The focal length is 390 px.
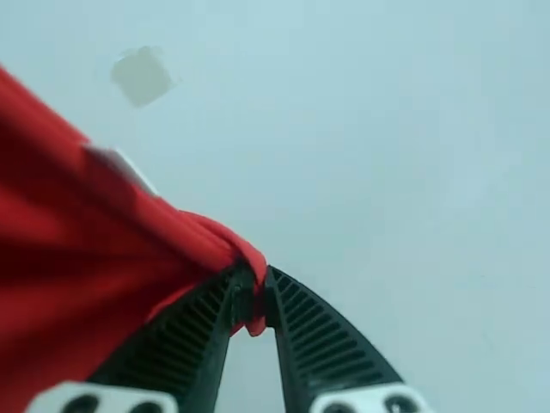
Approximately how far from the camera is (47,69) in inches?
17.66

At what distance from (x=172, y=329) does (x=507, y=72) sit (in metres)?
0.416

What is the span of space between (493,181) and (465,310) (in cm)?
12.9

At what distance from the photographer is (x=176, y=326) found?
0.315ft

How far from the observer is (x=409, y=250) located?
385 mm

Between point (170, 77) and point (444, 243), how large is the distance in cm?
33.8

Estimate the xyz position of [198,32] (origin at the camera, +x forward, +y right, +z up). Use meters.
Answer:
(0.429, -0.093, 0.193)

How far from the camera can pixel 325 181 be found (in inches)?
15.72

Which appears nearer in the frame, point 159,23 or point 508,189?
point 508,189

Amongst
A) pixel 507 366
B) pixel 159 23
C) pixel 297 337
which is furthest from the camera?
pixel 159 23

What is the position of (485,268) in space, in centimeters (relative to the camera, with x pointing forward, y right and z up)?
(37.7, 19.5, -6.0)

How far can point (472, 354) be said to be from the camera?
37.3cm

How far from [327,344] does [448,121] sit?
13.94 inches

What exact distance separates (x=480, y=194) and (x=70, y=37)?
0.480m

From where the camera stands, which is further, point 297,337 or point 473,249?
point 473,249

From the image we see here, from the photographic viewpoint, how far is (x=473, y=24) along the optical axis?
0.393m

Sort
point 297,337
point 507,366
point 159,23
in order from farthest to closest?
point 159,23 → point 507,366 → point 297,337

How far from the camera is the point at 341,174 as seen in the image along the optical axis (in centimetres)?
39.8

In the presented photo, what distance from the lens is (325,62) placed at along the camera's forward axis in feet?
1.339

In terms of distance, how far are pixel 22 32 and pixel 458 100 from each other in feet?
1.597

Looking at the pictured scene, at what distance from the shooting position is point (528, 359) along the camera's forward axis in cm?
36.8

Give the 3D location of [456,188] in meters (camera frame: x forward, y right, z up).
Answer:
(0.384, 0.171, 0.018)
